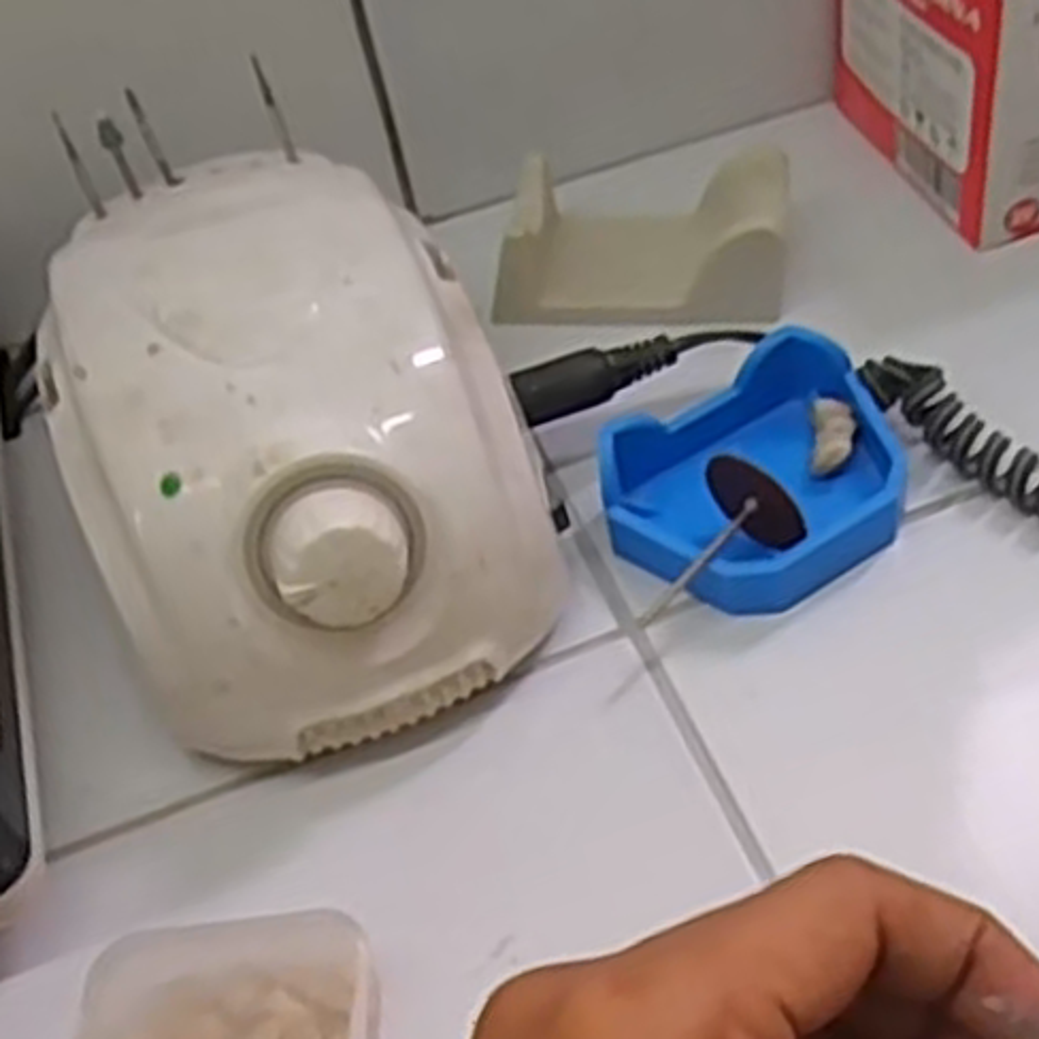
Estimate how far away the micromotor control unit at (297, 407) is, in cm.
34.3
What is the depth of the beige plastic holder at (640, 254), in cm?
42.3
